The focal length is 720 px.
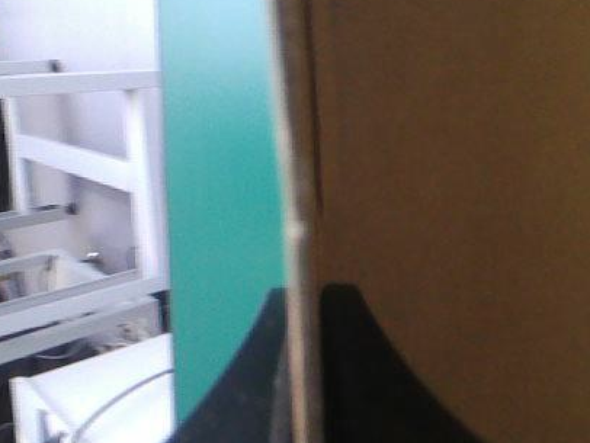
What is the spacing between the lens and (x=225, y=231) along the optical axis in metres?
0.515

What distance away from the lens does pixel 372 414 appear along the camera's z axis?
0.081 meters

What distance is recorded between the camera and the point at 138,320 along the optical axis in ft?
9.293

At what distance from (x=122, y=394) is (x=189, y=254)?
1.574 meters

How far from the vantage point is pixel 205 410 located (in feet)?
0.273

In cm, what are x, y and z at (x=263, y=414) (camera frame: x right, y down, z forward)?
(-0.3, 2.1, 8.1)

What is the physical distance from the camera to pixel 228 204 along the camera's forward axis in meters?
0.506

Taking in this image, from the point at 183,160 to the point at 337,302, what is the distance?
44.7cm

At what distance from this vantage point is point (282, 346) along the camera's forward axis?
9.7cm

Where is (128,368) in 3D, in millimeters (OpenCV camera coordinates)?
(-483, 424, 2161)

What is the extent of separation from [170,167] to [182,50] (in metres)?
0.094

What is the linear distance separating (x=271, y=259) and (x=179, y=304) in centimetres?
13.6

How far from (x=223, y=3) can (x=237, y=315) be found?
219 mm

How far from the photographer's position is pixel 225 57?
481 millimetres

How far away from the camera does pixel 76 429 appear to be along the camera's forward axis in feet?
6.231

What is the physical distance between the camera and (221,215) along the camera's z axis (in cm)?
51.7

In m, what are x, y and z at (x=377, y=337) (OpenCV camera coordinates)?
(0.011, 0.016, 0.099)
